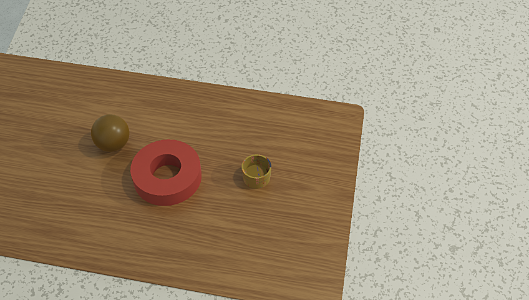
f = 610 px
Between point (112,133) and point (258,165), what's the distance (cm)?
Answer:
15.5
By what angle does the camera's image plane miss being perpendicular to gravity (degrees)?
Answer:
38
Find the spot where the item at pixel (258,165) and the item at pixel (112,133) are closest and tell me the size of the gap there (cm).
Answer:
12.7
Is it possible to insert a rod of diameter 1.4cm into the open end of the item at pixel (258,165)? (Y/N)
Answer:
Y.
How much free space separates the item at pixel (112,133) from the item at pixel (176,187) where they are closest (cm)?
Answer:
2.1
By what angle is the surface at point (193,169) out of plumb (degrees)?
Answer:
90
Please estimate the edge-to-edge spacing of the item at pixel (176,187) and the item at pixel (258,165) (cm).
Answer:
4.2
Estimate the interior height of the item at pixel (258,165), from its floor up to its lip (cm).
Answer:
1.5
